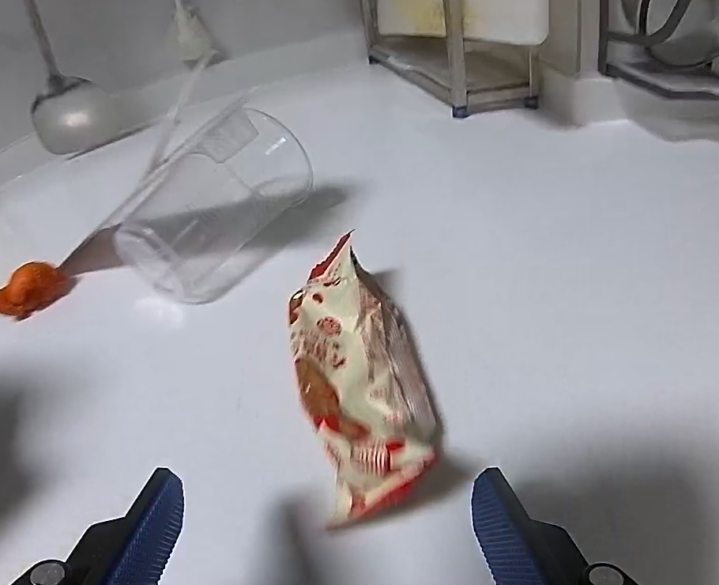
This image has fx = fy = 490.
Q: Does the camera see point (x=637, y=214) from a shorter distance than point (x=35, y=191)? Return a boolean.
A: True
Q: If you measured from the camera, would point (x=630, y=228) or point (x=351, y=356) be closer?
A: point (x=351, y=356)
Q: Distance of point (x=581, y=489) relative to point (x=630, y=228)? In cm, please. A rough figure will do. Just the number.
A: 17
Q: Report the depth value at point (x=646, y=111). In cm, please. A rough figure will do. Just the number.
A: 35
